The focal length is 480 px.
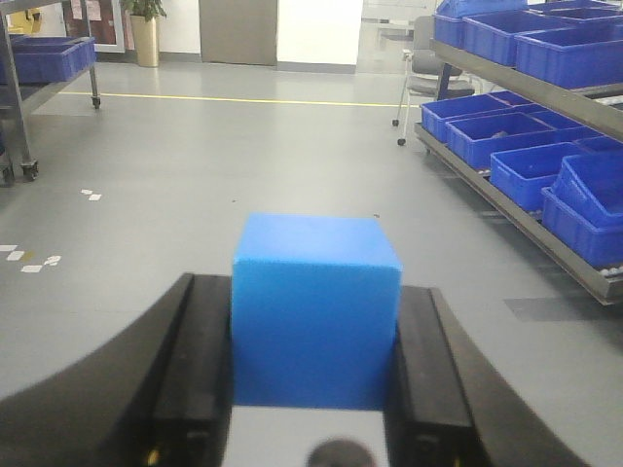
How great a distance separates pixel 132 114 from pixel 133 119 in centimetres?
11.1

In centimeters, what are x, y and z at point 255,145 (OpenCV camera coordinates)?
(-28.1, -42.8, 315.7)

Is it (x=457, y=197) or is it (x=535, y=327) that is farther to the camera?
(x=457, y=197)

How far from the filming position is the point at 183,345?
90mm

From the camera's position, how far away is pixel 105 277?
1.831 meters

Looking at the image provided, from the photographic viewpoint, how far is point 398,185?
106.61 inches

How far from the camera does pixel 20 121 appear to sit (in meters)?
2.381

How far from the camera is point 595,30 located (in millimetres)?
2052

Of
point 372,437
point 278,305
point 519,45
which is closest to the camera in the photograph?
point 278,305

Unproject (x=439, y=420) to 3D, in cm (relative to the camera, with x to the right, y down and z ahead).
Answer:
(2.2, 3.2, 7.5)

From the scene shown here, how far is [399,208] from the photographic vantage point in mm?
2451

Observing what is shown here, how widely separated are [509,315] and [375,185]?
1127 mm

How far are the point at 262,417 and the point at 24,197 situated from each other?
173.7cm

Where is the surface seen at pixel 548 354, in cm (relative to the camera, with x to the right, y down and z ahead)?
(81.9, 47.2, 158.7)

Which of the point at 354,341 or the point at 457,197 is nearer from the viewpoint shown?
the point at 354,341

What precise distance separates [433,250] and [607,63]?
0.961 metres

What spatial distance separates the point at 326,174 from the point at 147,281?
4.270 feet

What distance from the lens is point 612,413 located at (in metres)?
1.393

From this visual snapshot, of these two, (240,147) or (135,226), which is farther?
(240,147)

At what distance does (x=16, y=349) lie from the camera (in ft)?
4.900

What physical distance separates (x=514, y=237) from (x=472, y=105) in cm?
94.1

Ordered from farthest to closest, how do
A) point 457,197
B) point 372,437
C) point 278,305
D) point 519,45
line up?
point 457,197 → point 519,45 → point 372,437 → point 278,305

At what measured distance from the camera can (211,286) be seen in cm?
10.6
